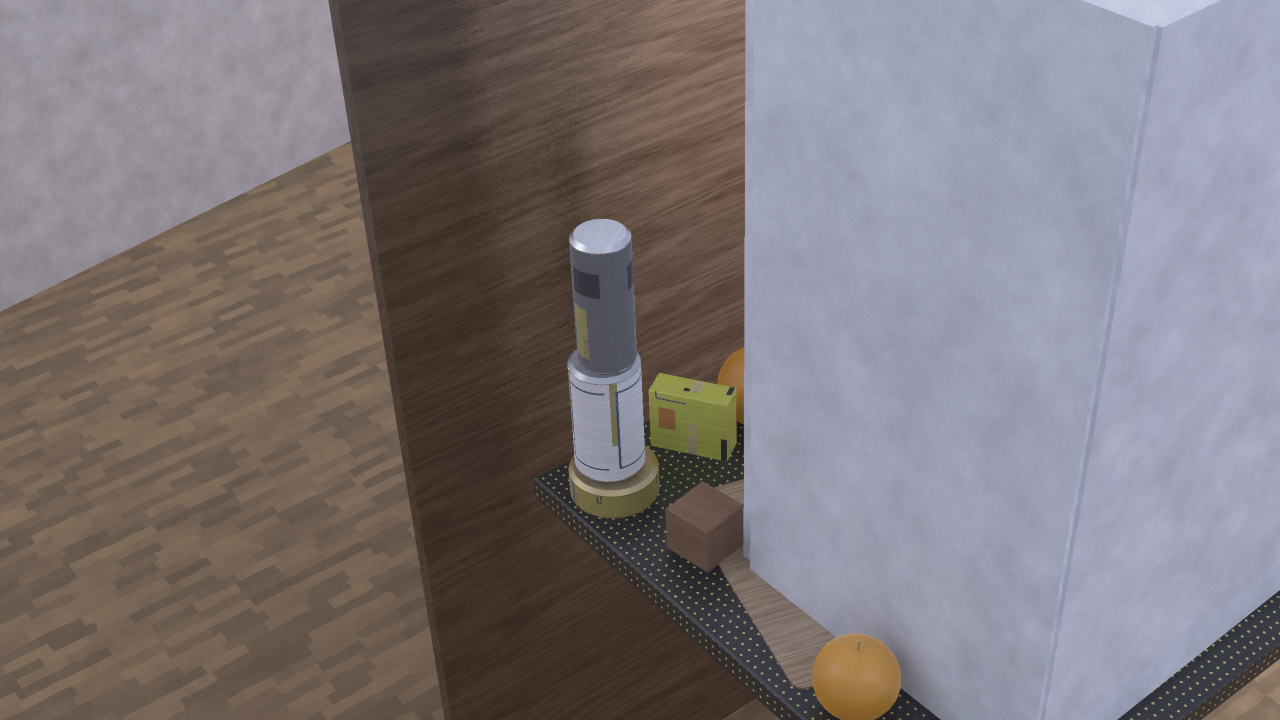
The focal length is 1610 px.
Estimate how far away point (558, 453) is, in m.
1.94
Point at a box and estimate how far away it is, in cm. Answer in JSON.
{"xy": [692, 416], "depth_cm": 154.5}
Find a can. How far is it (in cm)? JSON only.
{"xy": [603, 296], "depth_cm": 136.8}
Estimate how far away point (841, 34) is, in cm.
105.9
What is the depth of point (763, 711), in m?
2.46
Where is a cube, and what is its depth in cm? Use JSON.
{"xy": [705, 526], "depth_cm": 141.5}
